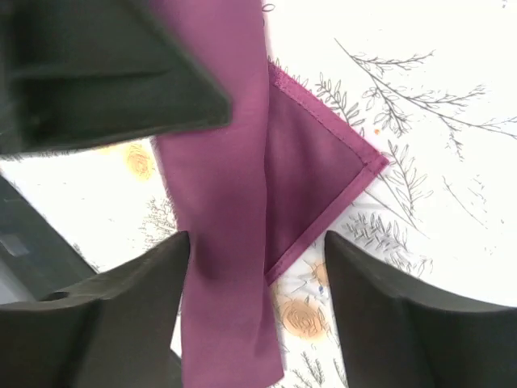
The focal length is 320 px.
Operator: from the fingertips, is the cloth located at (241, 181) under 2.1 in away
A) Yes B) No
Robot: A
